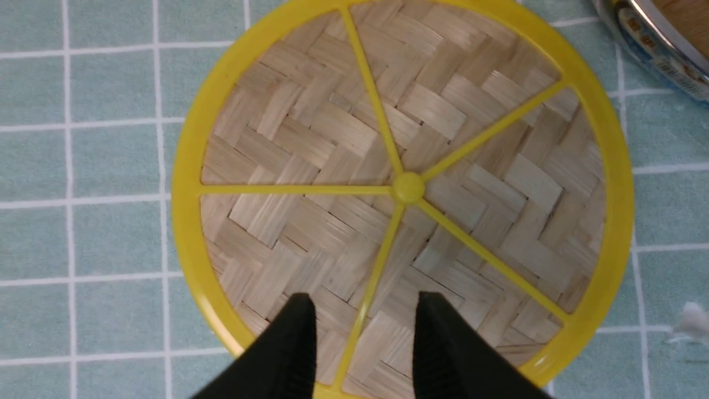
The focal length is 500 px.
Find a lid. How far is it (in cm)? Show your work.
Location: (453, 111)
Endpoints: (173, 198), (631, 198)
Apparent size = 631 − 173 = 458 px
True size ≈ 21.2 cm
Distance = focal length × true size ÷ apparent size = 500 × 21.2 ÷ 458 = 23.1 cm
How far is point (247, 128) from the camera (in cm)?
23.0
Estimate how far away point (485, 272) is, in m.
0.220
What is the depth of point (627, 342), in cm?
24.4
